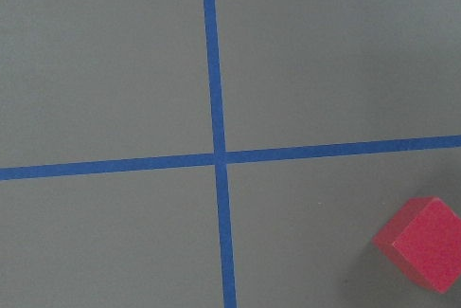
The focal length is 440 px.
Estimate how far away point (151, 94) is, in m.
0.376
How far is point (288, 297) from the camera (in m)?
0.359
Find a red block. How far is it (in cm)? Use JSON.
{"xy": [428, 242], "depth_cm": 31.4}
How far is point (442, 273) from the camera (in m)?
0.312
